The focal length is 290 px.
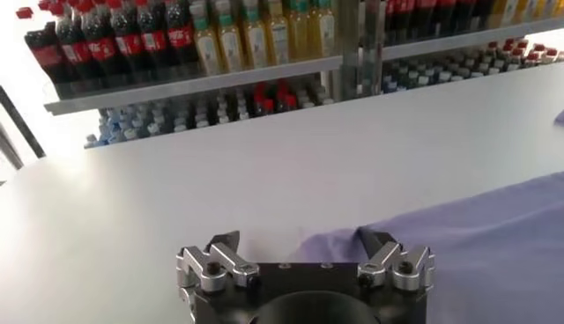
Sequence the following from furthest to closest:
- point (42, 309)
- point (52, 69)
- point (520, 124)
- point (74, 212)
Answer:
point (52, 69)
point (520, 124)
point (74, 212)
point (42, 309)

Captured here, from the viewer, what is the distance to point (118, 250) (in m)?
0.253

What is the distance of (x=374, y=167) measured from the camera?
1.029 ft

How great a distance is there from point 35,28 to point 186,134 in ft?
2.330

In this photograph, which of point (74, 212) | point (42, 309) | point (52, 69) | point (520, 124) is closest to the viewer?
point (42, 309)

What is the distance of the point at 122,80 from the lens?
856 mm

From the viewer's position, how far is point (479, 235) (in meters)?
0.231

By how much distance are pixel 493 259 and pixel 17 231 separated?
16.74 inches

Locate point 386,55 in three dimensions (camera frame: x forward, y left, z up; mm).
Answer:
(926, -334, 357)

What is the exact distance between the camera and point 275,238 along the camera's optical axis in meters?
0.250

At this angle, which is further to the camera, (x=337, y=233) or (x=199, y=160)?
(x=199, y=160)

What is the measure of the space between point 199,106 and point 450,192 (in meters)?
0.974

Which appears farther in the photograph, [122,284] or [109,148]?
[109,148]

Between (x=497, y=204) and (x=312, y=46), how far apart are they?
772 mm

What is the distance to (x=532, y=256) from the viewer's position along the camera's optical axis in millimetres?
214

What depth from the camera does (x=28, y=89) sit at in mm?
1316

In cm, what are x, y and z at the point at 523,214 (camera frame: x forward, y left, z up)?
(24.5, -20.5, -4.1)

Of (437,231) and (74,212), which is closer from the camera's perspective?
(437,231)

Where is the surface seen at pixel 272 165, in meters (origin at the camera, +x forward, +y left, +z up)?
(0.335, 0.011, 0.002)

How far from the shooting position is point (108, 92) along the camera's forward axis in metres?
0.849

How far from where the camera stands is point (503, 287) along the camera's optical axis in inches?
7.78

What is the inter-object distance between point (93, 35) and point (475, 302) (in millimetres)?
968

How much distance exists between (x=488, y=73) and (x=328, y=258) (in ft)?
3.792
